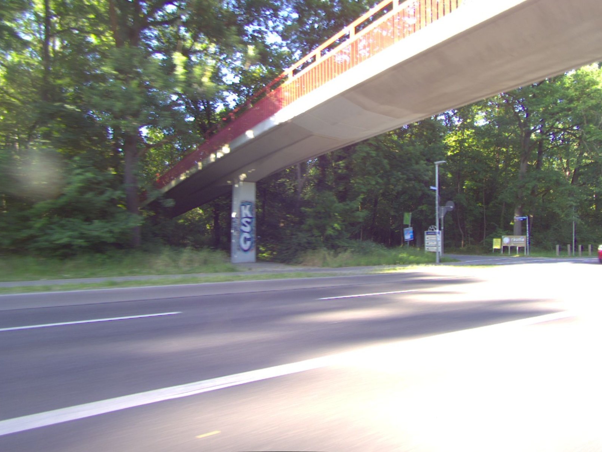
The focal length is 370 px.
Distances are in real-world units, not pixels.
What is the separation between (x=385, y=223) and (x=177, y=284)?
41.2 meters

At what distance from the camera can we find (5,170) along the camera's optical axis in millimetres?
14070

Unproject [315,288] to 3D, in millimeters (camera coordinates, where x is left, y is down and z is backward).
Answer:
(-324, 1428, -8820)

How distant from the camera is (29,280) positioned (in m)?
9.72

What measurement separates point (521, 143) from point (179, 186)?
2742 centimetres

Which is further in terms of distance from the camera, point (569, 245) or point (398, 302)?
point (569, 245)

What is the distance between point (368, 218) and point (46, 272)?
3413 cm

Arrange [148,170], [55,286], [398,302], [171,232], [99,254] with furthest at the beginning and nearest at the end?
[171,232]
[148,170]
[99,254]
[55,286]
[398,302]

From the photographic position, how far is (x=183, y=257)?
14.6 meters

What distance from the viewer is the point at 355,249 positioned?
1961cm

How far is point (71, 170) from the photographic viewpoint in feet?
44.4

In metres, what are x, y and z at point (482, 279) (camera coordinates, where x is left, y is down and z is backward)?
(-5.41, 1.54, -11.36)

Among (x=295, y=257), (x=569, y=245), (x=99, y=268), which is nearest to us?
(x=99, y=268)

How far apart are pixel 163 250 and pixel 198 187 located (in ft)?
29.3

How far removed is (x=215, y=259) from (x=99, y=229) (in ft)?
15.1

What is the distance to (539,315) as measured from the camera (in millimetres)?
6813

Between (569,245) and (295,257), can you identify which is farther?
(569,245)

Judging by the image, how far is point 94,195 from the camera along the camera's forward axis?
13.4 metres

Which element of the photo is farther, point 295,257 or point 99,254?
point 295,257

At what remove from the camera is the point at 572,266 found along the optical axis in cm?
1613

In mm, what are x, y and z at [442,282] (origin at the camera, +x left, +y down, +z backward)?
(-3898, 1494, -10436)

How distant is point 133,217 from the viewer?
1381 cm

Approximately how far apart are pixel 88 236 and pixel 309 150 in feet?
33.5
